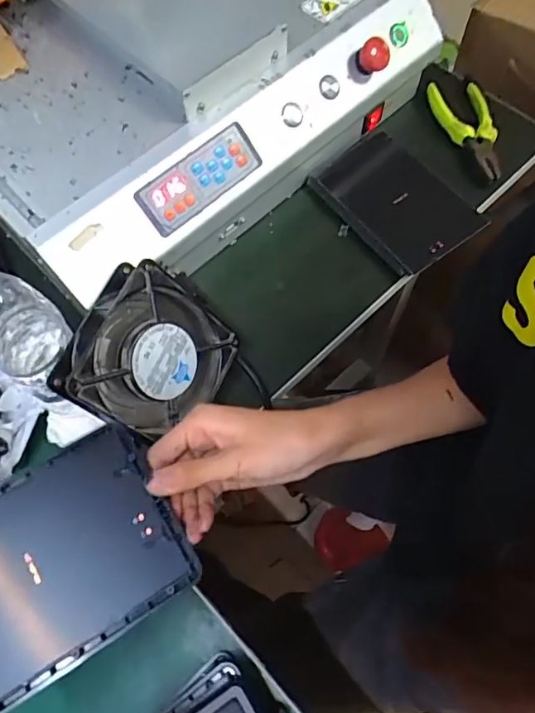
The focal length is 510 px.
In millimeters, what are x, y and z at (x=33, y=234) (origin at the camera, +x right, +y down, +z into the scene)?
(-184, -96, 402)

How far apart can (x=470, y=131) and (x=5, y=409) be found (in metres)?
0.54

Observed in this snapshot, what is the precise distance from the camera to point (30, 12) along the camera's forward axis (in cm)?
50.6

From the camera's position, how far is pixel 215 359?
0.45 meters

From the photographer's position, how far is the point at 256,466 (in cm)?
32.8

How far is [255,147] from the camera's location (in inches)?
17.88

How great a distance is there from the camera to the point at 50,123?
0.44 m

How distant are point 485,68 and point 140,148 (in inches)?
31.47

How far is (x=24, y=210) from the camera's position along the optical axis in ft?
1.35

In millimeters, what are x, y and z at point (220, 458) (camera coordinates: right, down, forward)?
(-30, 66, 329)

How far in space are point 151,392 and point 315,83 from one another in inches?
12.41

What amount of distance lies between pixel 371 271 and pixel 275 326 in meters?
0.11

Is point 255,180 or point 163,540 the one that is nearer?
point 163,540

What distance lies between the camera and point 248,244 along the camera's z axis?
53.2 cm

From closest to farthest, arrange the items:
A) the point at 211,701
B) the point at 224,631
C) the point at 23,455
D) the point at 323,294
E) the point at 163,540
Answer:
1. the point at 163,540
2. the point at 211,701
3. the point at 224,631
4. the point at 23,455
5. the point at 323,294

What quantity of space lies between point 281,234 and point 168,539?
0.33 meters

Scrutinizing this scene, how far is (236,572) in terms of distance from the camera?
117.7 cm

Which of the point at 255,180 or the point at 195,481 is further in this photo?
the point at 255,180

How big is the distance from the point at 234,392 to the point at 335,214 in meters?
0.21

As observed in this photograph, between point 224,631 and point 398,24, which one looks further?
point 398,24

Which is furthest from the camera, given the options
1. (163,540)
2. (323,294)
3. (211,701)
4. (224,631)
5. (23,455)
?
(323,294)

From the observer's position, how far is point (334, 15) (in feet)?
1.57

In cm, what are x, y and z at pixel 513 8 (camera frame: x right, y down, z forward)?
(46.0, -65.0, 95.8)
